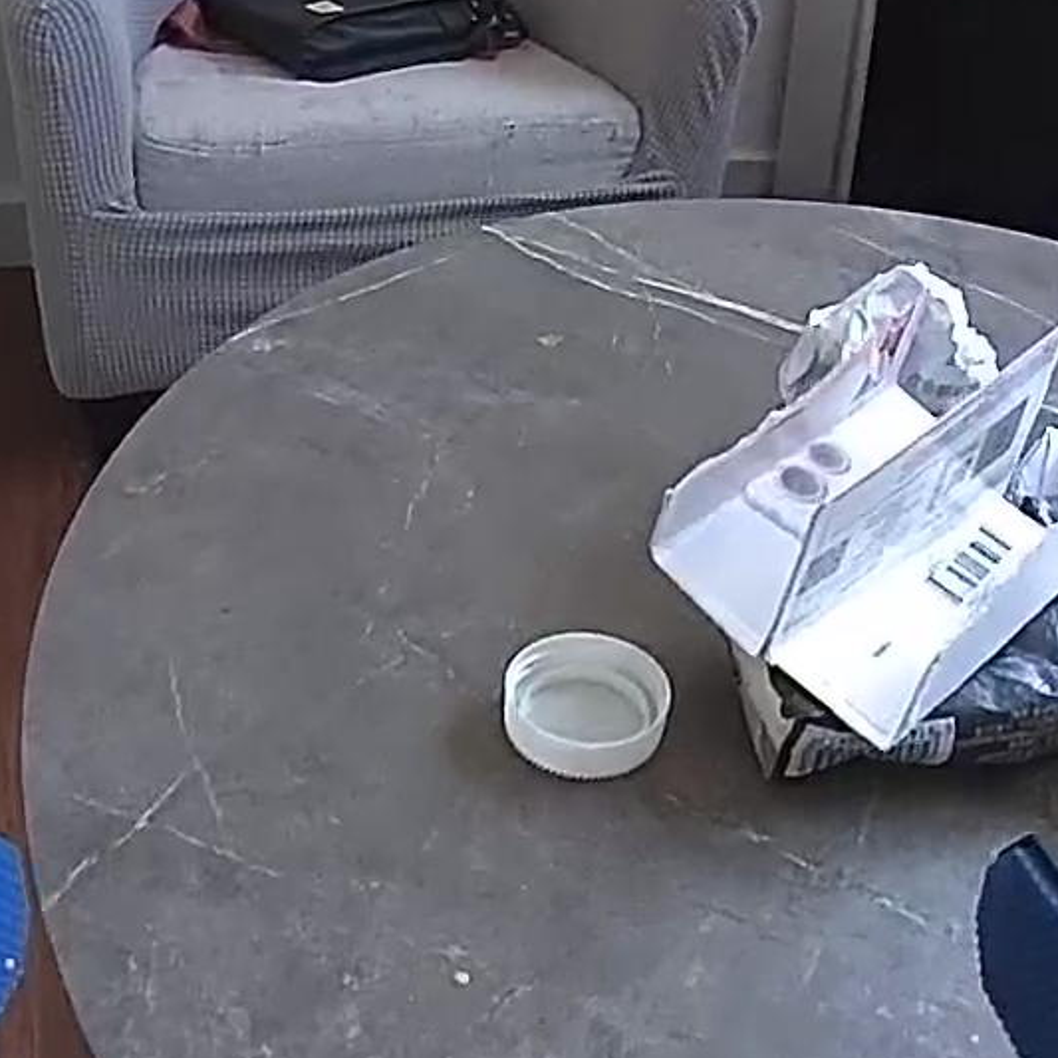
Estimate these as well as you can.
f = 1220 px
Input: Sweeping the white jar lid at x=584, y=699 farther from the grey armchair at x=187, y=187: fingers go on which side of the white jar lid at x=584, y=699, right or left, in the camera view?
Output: left
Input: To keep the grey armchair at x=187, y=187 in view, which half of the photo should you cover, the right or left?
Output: right
